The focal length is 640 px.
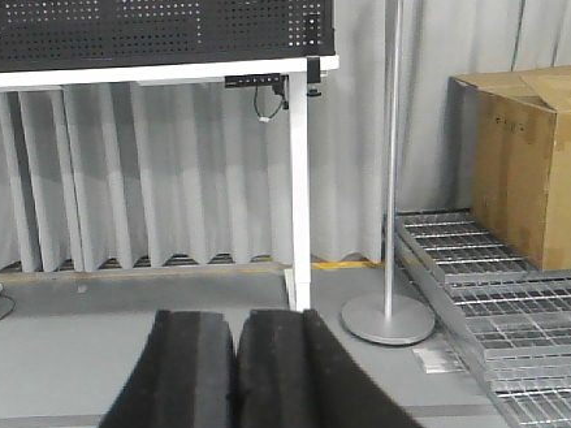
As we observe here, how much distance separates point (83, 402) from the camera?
1636mm

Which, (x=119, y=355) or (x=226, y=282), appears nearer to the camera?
(x=119, y=355)

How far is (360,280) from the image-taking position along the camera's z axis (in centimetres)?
229.3

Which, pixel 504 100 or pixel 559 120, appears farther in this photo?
pixel 504 100

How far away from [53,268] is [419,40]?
1527 millimetres

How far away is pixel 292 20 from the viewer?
1.43m

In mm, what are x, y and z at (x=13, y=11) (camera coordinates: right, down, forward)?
(-589, -441, 1350)

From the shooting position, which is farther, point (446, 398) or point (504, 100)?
point (504, 100)

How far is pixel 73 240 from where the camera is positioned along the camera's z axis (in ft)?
7.39

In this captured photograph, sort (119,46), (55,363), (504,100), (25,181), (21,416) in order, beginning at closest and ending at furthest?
(119,46)
(21,416)
(55,363)
(504,100)
(25,181)

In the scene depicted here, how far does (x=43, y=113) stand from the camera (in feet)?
6.90

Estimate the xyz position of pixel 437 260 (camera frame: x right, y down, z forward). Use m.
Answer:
(0.443, 0.136, 1.939)

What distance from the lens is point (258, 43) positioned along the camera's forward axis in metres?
1.43

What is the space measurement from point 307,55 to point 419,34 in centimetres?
93.6

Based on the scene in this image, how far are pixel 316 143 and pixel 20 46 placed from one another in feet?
3.68

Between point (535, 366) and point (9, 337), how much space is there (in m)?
1.47

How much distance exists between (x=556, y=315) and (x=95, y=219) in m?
1.49

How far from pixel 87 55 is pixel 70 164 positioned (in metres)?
0.83

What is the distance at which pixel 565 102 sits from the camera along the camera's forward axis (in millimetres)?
1775

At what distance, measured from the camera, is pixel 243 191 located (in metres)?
2.27

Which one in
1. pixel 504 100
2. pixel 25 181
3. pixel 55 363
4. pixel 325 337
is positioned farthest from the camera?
pixel 25 181

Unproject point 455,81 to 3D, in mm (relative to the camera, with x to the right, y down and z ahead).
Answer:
(597, -469, 2313)

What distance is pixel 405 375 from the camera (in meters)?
1.76
